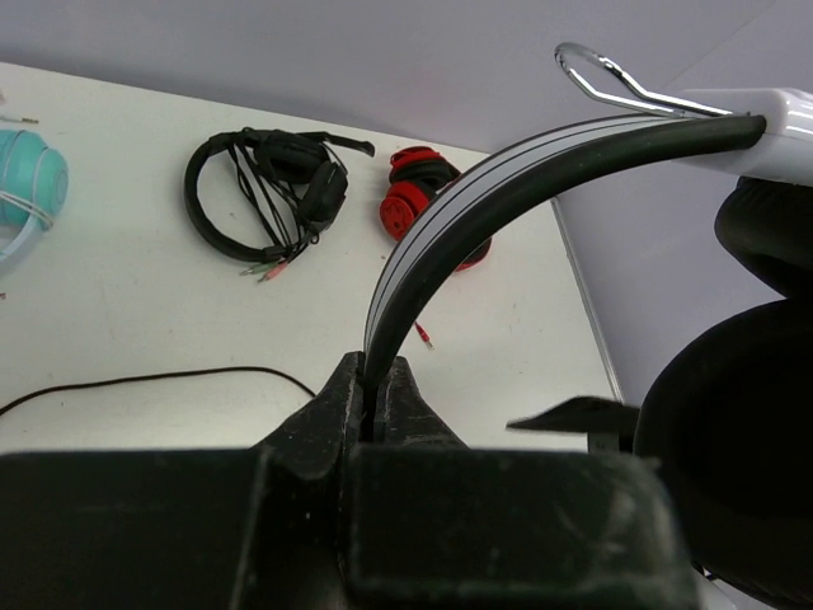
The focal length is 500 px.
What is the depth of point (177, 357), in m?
0.517
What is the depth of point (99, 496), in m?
0.032
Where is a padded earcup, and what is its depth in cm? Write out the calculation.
Pixel: (727, 413)
Endpoints: (723, 322), (723, 578)
Size in pixels = 578 − 322 = 256 px
True size ≈ 7.8 cm
Depth = focal length × true size ÷ size in pixels = 500 × 7.8 ÷ 256 = 15.2 cm
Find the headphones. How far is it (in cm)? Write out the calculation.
Pixel: (32, 168)
Endpoints: (33, 134), (33, 245)
Size in pixels = 245 − 134 = 111 px
True size ≈ 10.3 cm
Depth = focal length × true size ÷ size in pixels = 500 × 10.3 ÷ 111 = 46.4 cm
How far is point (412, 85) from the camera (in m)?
0.704
